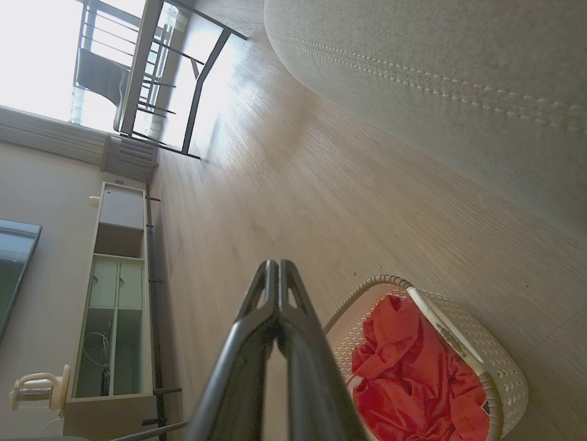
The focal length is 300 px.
- the surface at <90, 33> depth: 2920 millimeters
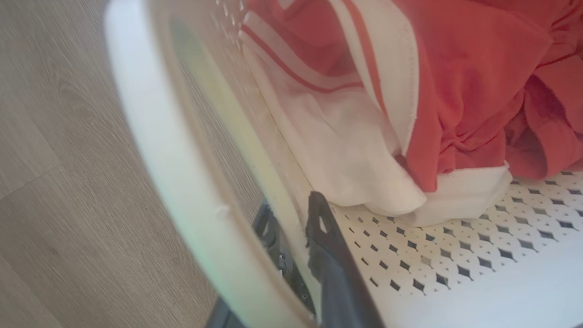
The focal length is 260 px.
- the surface at <86, 313> depth: 450 millimeters
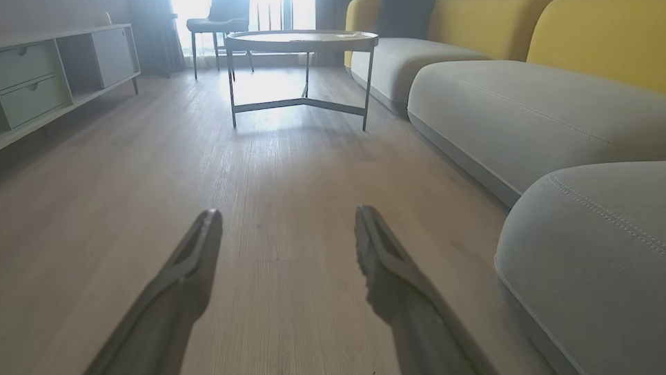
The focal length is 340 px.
- the round coffee table seen at <301, 43> depth: 1474 millimeters
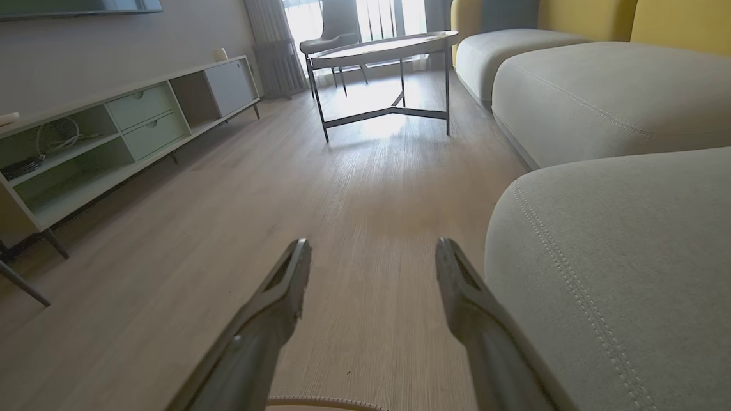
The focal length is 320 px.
- the low TV cabinet seen at <110, 140> depth: 1431 millimeters
